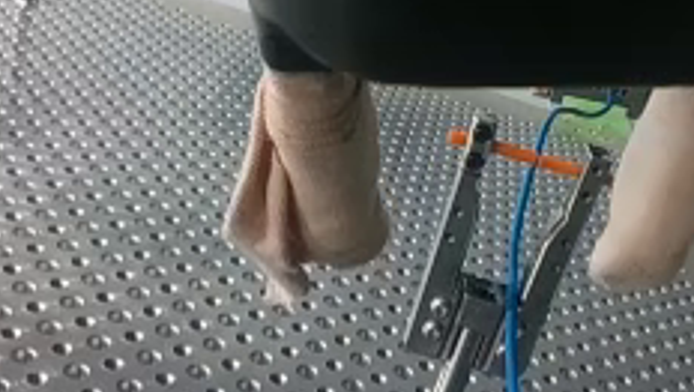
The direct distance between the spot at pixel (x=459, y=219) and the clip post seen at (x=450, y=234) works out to 0.004 m.
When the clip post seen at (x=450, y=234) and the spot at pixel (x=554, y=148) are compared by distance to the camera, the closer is the clip post seen at (x=450, y=234).
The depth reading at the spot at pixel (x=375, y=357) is 0.406 m.
